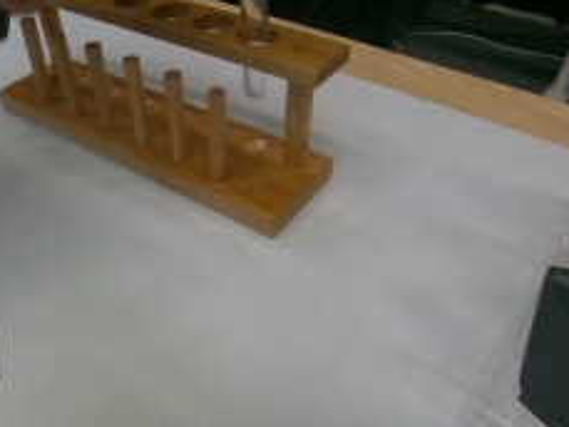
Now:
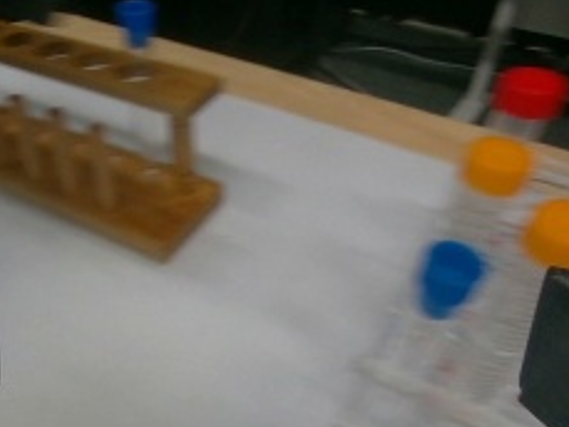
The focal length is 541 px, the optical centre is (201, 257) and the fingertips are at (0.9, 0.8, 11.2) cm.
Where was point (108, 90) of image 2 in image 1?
[226, 54]
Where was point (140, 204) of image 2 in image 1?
[248, 176]
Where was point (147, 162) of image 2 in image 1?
[256, 133]
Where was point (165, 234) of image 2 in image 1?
[275, 207]
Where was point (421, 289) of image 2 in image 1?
out of view
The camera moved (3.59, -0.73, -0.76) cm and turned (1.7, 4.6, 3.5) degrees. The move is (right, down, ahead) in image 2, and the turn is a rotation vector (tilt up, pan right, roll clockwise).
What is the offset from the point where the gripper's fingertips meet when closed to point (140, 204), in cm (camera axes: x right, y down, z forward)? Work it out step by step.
In image 1: (248, 176)
Lens distortion: small
Without the rotation = (248, 176) rotated by (-1.7, -4.6, -3.5) degrees = (200, 191)
Disparity in x = 200 − 140 = 60 px
Pixels from centre = 200 − 201 = -1 px
Depth = (focal length × move right − pixels from centre × move ahead) ÷ disparity = (541 × 3.59 − (-1) × (-0.76)) ÷ 60 = (1942.19 − 0.76) ÷ 60 = 1941.43 ÷ 60 = 32.4 cm
Right of the camera = (x − centre x) × depth ÷ focal length = (140 − 201) × 32.4 ÷ 541 = -3.7 cm
Down from the camera = (y − centre y) × depth ÷ focal length = (204 − 257) × 32.4 ÷ 541 = -3.2 cm
Offset = (right, down, depth) − fingertips = (-3.7, -3.2, 32.4) − (0.9, 0.8, 11.2) = (-4.6, -4.0, 21.2) cm
Is that point where the fingertips would close? no
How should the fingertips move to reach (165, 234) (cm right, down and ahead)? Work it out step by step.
In image 1: (275, 207)
Lens distortion: small
Without the rotation = (275, 207) rotated by (-1.7, -4.6, -3.5) degrees = (228, 220)
Disparity in x = 228 − 165 = 63 px
Pixels from centre = 228 − 201 = 27 px
Depth = (focal length × move right − pixels from centre × move ahead) ÷ disparity = (541 × 3.59 − 27 × (-0.76)) ÷ 63 = (1942.19 − (-20.52)) ÷ 63 = 1962.71 ÷ 63 = 31.2 cm
Right of the camera = (x − centre x) × depth ÷ focal length = (165 − 201) × 31.2 ÷ 541 = -2.1 cm
Down from the camera = (y − centre y) × depth ÷ focal length = (234 − 257) × 31.2 ÷ 541 = -1.3 cm
Offset = (right, down, depth) − fingertips = (-2.1, -1.3, 31.2) − (0.9, 0.8, 11.2) = (-3.0, -2.1, 20.0) cm
Is that point where the fingertips would close? no
